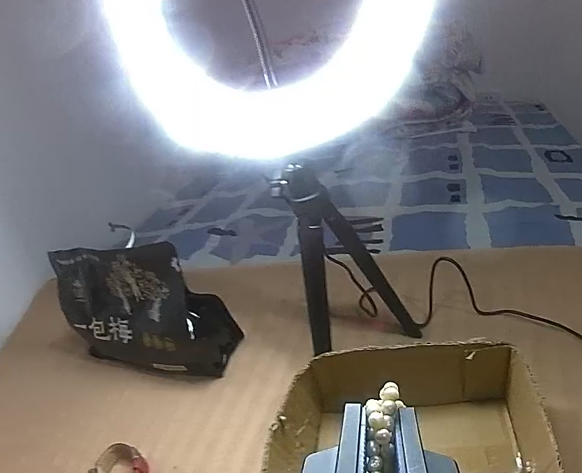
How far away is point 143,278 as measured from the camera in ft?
1.358

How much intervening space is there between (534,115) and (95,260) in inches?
47.73

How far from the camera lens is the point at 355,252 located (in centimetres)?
37.2

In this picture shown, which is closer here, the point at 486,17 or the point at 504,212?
the point at 504,212

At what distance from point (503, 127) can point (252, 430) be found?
1.022 meters

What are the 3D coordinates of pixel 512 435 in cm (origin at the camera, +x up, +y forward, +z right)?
(-14.6, 26.3, 16.2)

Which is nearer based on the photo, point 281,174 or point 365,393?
point 365,393

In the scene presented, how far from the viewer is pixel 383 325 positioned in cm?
43.1

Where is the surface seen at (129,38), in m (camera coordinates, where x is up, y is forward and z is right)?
(0.171, 0.322, -0.143)

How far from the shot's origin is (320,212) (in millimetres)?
348

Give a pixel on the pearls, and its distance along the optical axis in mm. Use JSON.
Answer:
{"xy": [379, 441], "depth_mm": 105}

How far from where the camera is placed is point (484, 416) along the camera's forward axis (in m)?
0.287

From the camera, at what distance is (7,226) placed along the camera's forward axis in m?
0.666

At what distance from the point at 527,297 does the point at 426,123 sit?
2.390 ft

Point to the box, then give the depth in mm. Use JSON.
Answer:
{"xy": [536, 399], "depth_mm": 229}

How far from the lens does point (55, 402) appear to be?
45.2 centimetres

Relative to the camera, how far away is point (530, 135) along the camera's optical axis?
942 millimetres

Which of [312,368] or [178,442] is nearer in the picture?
[312,368]

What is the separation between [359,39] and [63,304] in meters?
0.466
